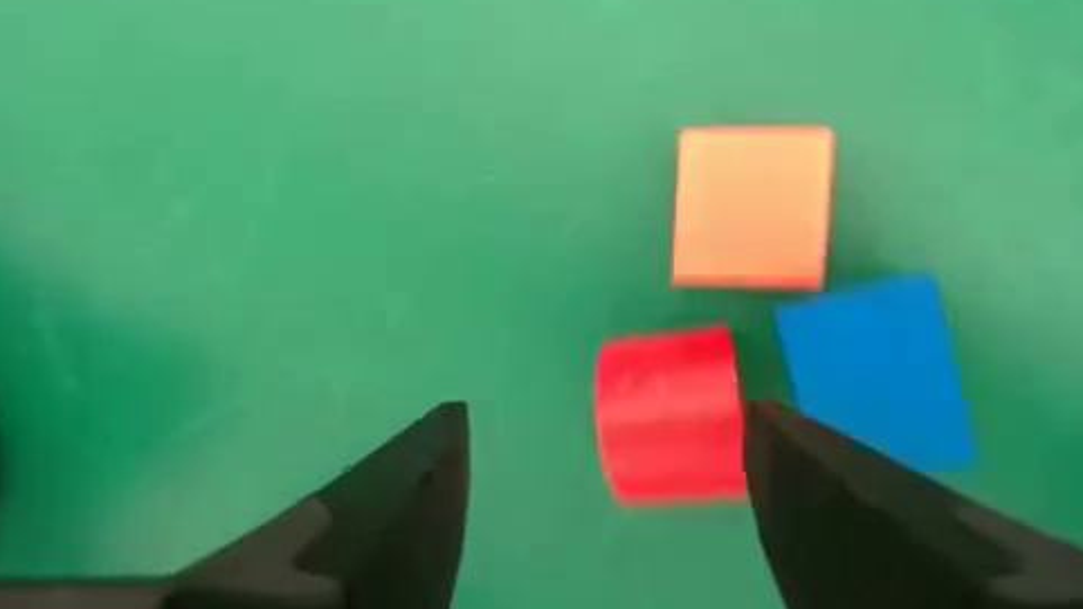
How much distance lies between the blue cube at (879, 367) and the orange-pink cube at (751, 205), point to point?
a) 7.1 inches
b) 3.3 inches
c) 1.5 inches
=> c
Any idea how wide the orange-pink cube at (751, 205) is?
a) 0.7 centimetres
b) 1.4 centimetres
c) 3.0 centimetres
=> c
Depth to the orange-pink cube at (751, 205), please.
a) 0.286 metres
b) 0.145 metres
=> b
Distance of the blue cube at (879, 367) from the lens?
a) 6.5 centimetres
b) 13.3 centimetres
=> b
